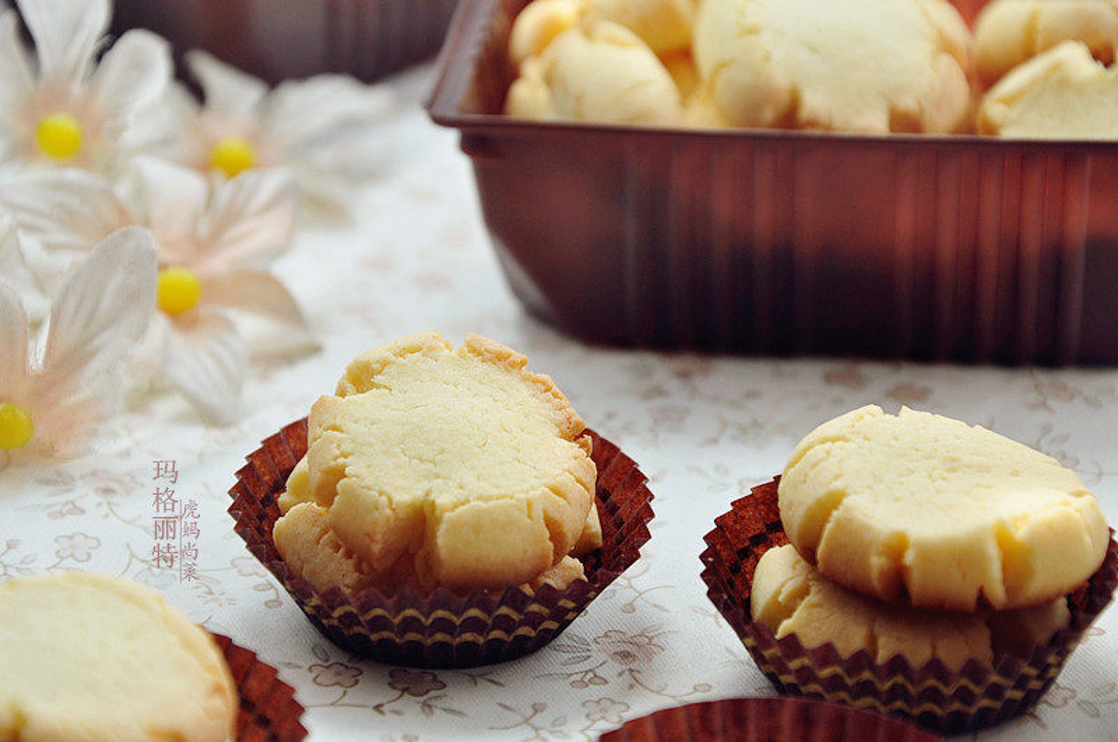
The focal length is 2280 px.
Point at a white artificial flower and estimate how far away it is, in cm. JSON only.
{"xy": [278, 129], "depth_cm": 43.7}
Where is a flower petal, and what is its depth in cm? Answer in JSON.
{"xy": [102, 310], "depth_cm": 34.3}
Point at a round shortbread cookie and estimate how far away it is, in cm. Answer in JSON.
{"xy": [939, 513], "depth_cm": 28.9}
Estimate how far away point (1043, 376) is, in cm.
38.0
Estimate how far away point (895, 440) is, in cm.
30.4
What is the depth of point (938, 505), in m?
0.291
